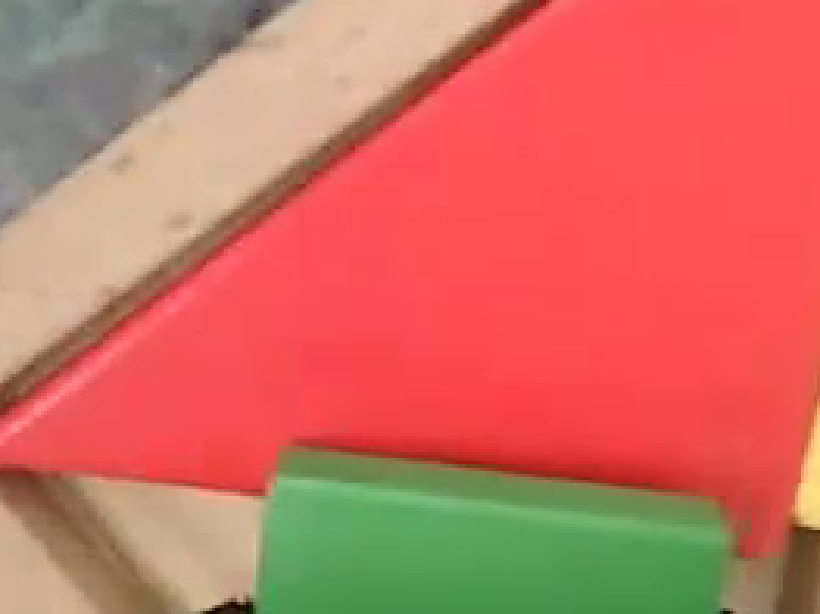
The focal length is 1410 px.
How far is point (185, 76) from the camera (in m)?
0.131
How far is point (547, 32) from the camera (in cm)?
12.0
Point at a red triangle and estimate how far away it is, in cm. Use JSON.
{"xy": [578, 269], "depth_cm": 12.6}
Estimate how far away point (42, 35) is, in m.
0.129
